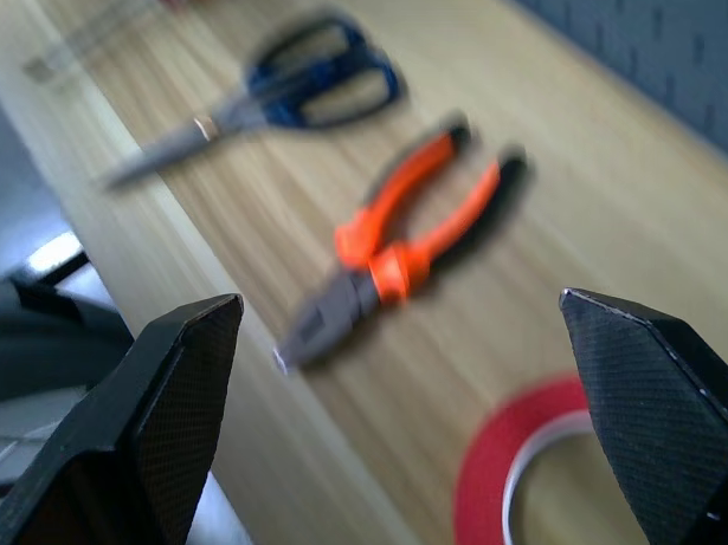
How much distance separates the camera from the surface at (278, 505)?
about 17.8 cm

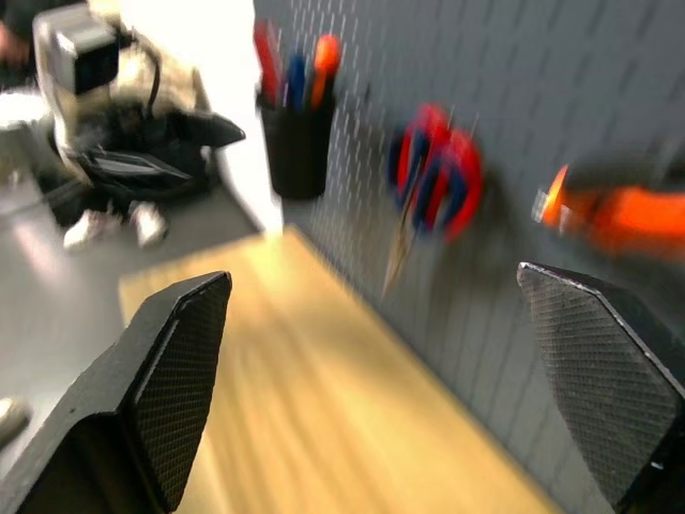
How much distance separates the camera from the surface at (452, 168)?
about 28.3 cm

